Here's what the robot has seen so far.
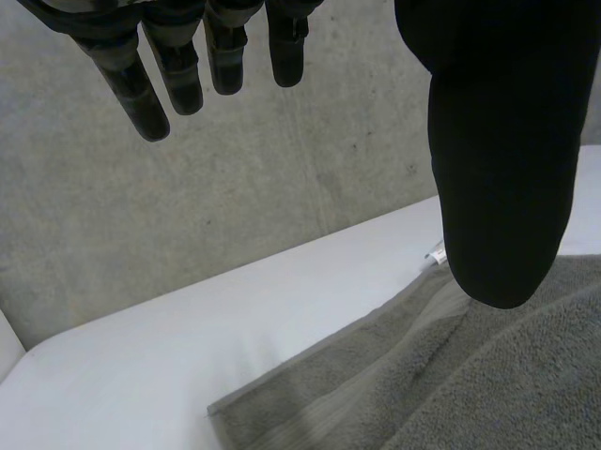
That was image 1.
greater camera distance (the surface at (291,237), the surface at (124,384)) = surface at (291,237)
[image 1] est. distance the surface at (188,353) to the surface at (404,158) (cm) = 54.5
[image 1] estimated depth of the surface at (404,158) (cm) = 75.3
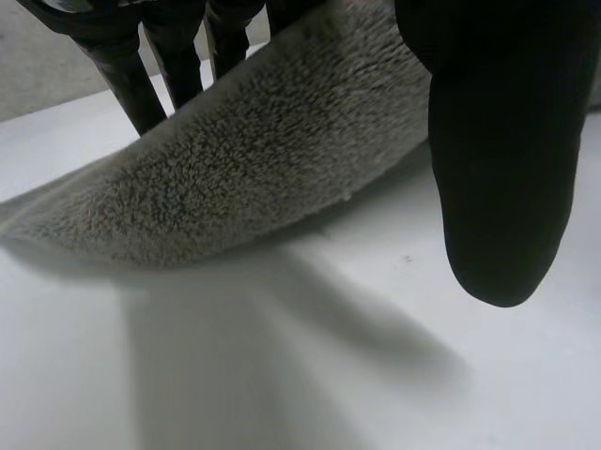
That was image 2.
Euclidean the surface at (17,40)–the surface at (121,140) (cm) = 23.5
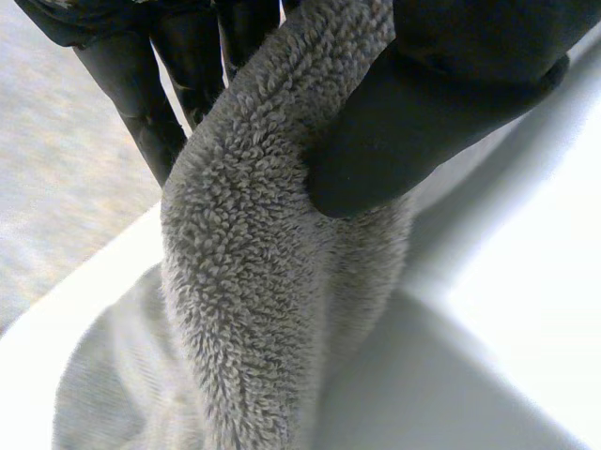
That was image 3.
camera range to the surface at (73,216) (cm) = 60.9
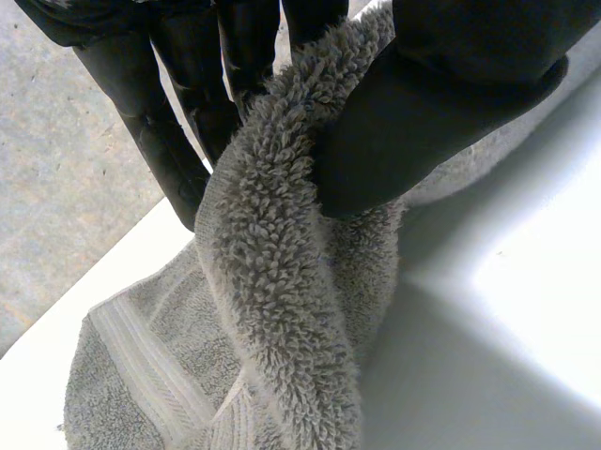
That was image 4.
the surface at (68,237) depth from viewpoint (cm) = 62.0
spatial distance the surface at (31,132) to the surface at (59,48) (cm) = 13.4
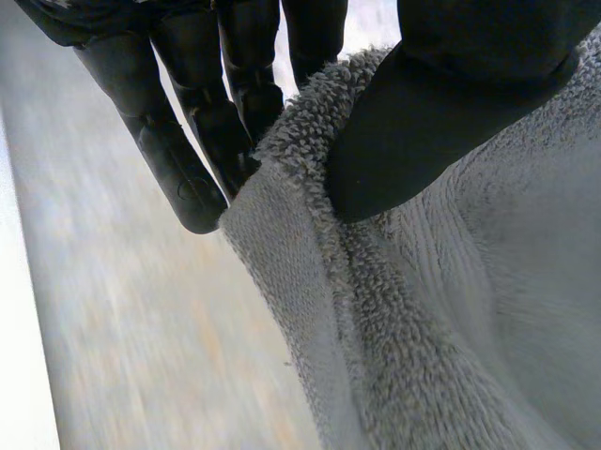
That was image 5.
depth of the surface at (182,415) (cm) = 49.0
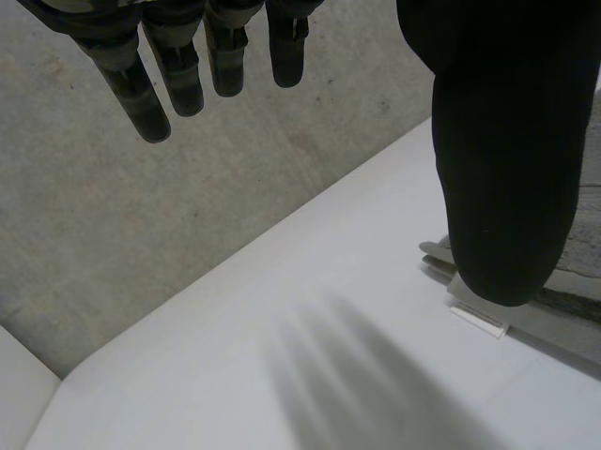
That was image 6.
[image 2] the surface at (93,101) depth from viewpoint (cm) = 55.2
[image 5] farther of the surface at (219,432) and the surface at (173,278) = surface at (173,278)
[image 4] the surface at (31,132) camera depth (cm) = 56.2
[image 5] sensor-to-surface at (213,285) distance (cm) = 56.8
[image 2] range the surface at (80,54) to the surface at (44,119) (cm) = 11.7
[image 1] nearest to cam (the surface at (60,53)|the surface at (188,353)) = surface at (188,353)
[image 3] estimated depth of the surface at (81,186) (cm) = 60.2
